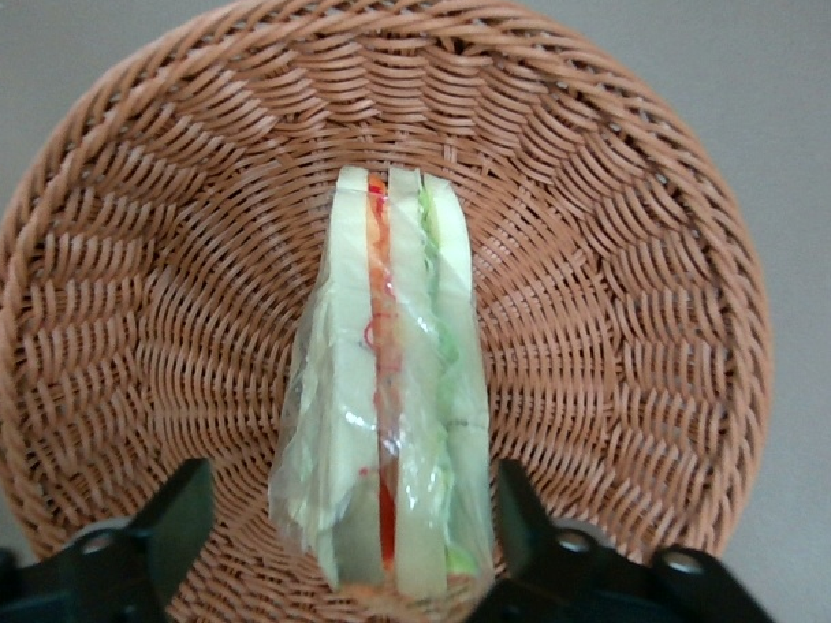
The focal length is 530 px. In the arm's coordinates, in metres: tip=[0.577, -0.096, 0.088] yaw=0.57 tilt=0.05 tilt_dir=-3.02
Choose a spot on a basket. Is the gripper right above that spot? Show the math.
Basket: pixel (612, 241)
Spot straight below the gripper: (358, 471)
Error right in the picture: about 0.099 m
Error up in the picture: about 0.068 m
Picture right, in the arm's axes = (cos(yaw), sin(yaw)) = (cos(0.57), sin(0.57)) = (0.842, 0.540)
Picture up, in the arm's axes = (-sin(yaw), cos(yaw)) = (-0.540, 0.842)
Move = error right * picture right + error up * picture up = 0.099 * (0.842, 0.540) + 0.068 * (-0.540, 0.842) = (0.047, 0.111) m
Goal = tip + move = (0.577, -0.096) + (0.047, 0.111) = (0.624, 0.015) m
Length of the move = sqrt(0.047^2 + 0.111^2) = 0.121 m
Lined up (within 0.02 m)? 0.121 >= 0.02, so no
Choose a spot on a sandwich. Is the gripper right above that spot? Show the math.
Sandwich: pixel (391, 407)
Spot straight below the gripper: (358, 471)
Error right in the picture: about 0.012 m
Error up in the picture: about 0.028 m
Picture right, in the arm's axes = (cos(yaw), sin(yaw)) = (cos(0.57), sin(0.57)) = (0.842, 0.540)
Picture up, in the arm's axes = (-sin(yaw), cos(yaw)) = (-0.540, 0.842)
Move = error right * picture right + error up * picture up = 0.012 * (0.842, 0.540) + 0.028 * (-0.540, 0.842) = (-0.005, 0.030) m
Goal = tip + move = (0.577, -0.096) + (-0.005, 0.030) = (0.572, -0.066) m
Length of the move = sqrt((-0.005)^2 + 0.030^2) = 0.030 m
Lined up (within 0.02 m)? 0.030 >= 0.02, so no
